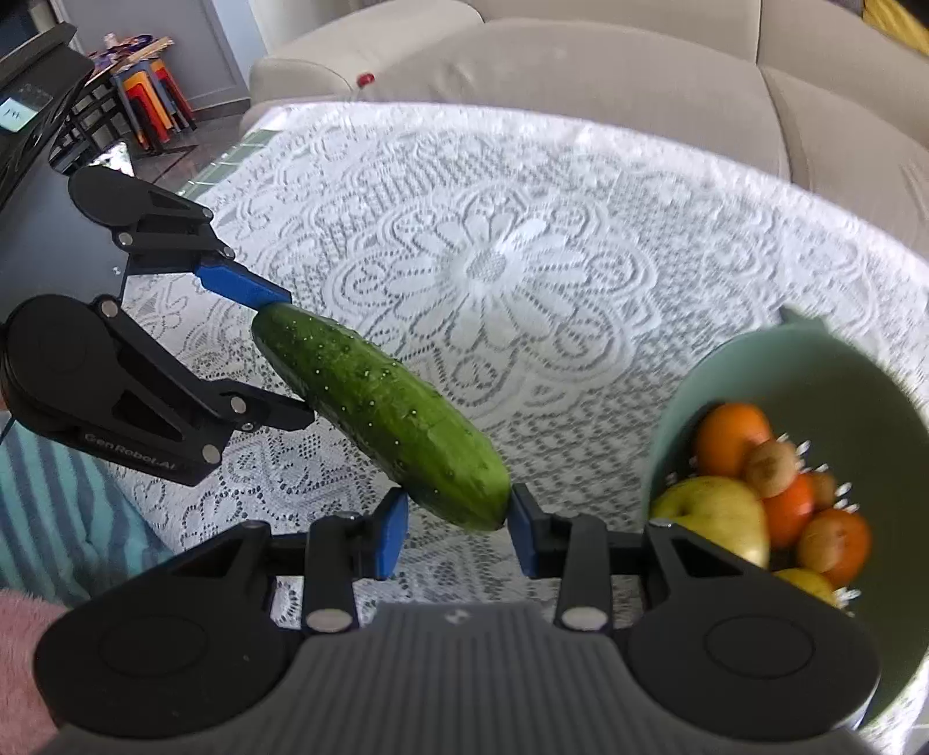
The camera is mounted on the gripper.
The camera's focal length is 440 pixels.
Want the green bowl at pixel [817, 389] farther from the image centre? Push it from which side, left or right?

left

If I add a logo on one half, which half keeps it off the part of the green bowl at pixel [817, 389], right or left?

left

